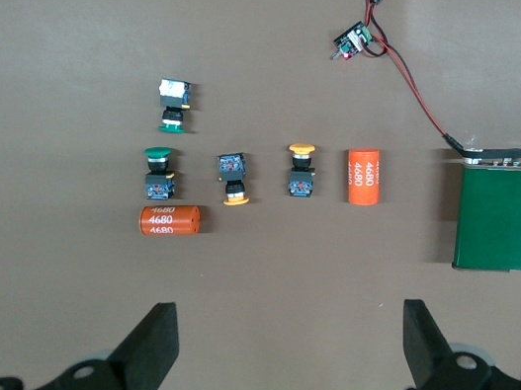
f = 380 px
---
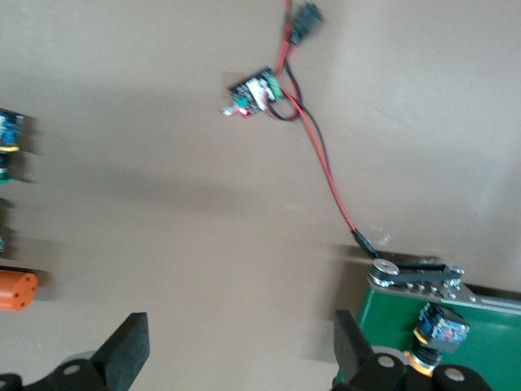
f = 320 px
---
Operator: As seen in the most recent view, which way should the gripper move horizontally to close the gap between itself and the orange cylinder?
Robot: left
